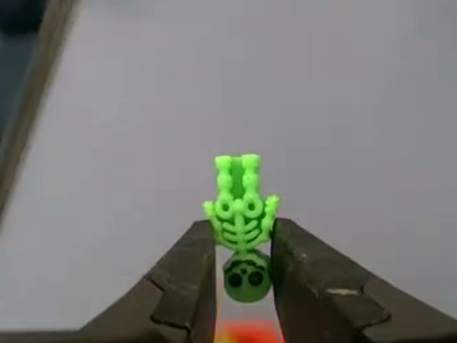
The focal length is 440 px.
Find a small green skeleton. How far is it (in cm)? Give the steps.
Position in the image: (240, 213)
Edge pixels: (213, 228), (273, 228)
Span in pixels = 273 − 213 = 60 px
Real span ≈ 1.4 cm
Distance = focal length × real span / span in pixels = 440 × 1.4 / 60 = 10.3 cm
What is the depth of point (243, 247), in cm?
10.0
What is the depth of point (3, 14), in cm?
54.5
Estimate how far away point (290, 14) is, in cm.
25.4
